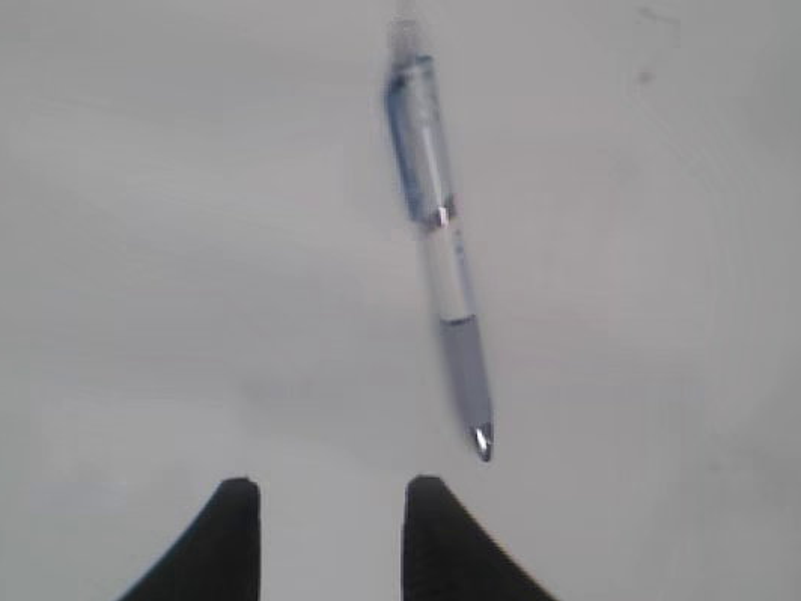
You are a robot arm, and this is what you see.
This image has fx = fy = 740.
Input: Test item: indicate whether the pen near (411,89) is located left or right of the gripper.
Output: right
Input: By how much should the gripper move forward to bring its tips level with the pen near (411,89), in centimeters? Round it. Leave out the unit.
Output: 14
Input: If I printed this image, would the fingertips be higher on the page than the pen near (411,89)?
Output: no
